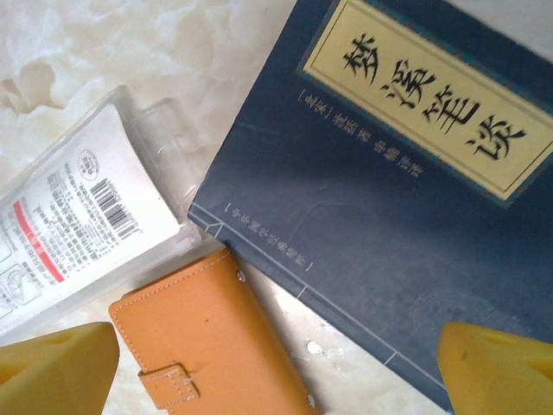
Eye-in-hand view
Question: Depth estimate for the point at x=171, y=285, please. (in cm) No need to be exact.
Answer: 16

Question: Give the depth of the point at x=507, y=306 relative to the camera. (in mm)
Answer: 133

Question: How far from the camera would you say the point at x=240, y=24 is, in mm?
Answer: 149

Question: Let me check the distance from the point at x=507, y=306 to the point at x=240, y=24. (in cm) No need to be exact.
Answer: 16

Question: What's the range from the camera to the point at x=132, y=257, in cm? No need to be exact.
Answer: 19

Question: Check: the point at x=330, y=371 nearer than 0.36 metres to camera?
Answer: yes

